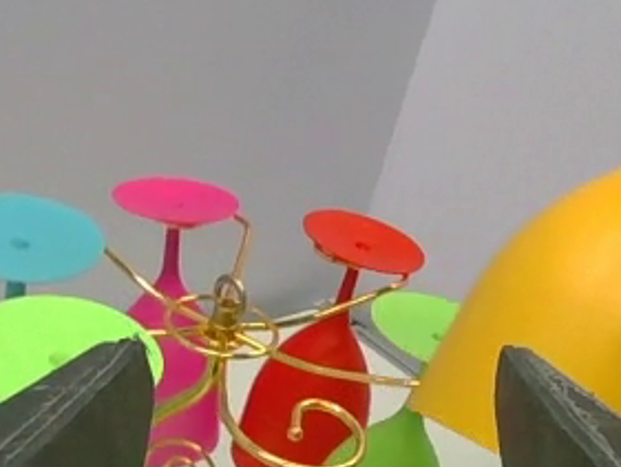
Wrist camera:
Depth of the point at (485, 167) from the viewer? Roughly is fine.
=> 102 cm
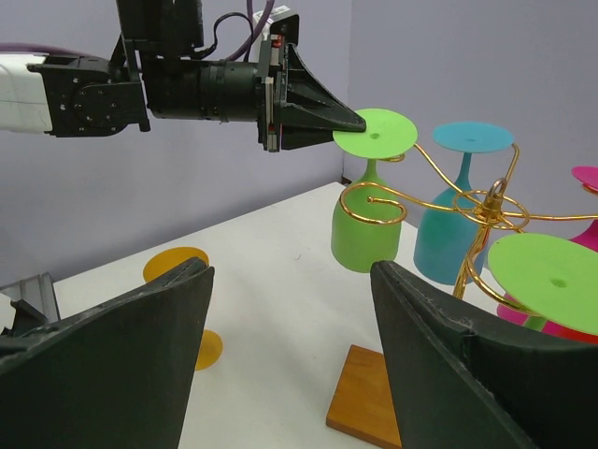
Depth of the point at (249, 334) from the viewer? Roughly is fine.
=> 59 cm
